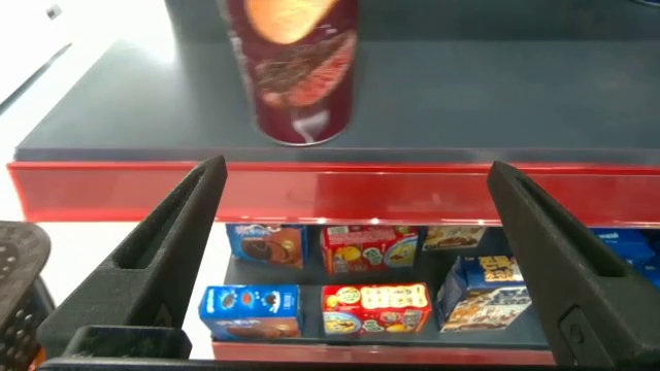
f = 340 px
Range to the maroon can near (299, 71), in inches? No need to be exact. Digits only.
6
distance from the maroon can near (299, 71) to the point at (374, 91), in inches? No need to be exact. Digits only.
3
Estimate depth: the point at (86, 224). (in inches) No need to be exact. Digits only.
8
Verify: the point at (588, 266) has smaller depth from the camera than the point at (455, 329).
Yes
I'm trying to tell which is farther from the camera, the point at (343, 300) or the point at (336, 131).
point at (343, 300)
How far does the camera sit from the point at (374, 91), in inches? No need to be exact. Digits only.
8
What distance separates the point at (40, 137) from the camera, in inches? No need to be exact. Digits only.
8
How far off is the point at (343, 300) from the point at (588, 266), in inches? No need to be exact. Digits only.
14
